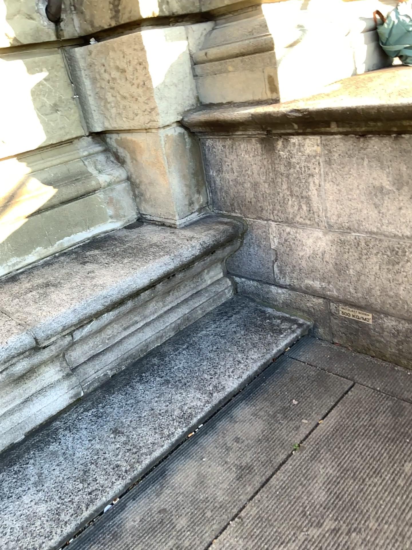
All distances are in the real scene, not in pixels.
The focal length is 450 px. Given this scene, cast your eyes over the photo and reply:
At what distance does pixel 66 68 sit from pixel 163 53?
2.01ft

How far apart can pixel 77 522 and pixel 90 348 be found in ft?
2.78

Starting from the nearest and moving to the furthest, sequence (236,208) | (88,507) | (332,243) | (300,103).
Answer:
(88,507) → (300,103) → (332,243) → (236,208)

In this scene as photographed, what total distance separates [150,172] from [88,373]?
1.17 metres

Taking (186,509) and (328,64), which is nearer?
(186,509)

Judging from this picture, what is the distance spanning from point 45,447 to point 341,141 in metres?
1.87

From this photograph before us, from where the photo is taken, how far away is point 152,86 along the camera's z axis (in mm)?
2316

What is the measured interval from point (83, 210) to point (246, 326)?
116 centimetres

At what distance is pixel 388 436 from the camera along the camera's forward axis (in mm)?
1902

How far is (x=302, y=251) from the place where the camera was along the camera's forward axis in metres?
2.44

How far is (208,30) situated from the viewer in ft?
7.93

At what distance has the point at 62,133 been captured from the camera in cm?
257

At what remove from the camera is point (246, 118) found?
2291 mm

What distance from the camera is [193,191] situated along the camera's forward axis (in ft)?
8.77

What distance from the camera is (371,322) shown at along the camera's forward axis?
2291 mm

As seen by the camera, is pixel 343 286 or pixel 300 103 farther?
pixel 343 286

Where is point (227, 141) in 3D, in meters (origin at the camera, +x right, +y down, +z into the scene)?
(0.12, -0.69, 2.48)

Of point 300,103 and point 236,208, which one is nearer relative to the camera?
point 300,103

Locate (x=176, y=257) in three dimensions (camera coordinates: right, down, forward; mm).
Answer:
(-151, -58, 2354)

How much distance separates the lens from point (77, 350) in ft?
7.40

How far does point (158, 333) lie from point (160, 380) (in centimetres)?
34

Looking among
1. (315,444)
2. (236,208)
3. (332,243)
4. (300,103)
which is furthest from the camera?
(236,208)

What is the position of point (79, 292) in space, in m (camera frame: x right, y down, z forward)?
(-0.58, 0.11, 2.11)
